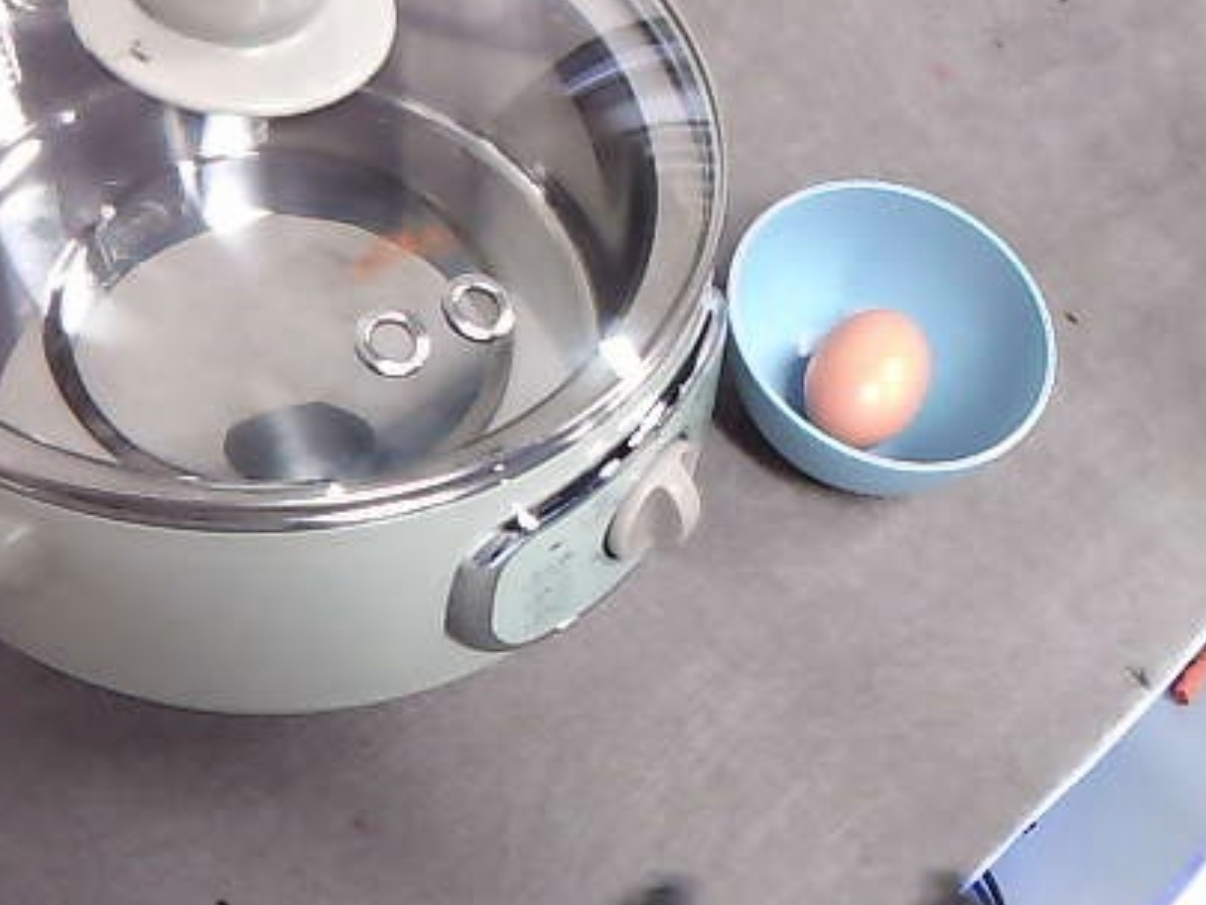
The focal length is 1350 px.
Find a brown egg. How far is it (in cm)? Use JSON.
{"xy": [868, 373], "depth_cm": 47.1}
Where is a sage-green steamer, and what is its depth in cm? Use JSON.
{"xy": [221, 599], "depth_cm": 32.2}
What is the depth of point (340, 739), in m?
0.42
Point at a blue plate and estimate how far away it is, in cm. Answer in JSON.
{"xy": [981, 302], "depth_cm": 49.2}
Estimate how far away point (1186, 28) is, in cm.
64.4
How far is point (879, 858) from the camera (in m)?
0.45
